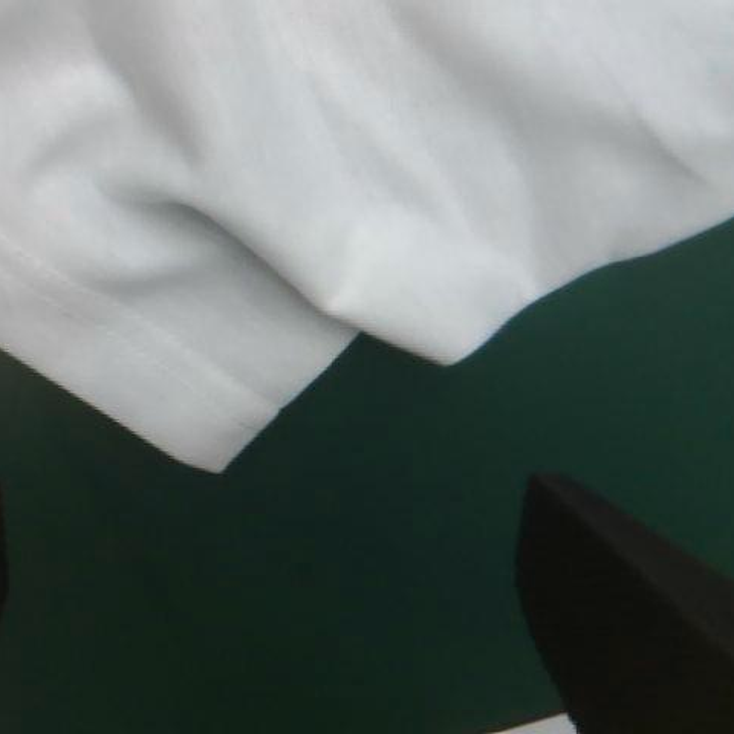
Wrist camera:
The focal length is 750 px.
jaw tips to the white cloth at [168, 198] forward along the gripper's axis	5 centimeters
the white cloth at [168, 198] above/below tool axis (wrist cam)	up by 4 centimeters
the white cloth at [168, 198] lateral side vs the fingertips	left
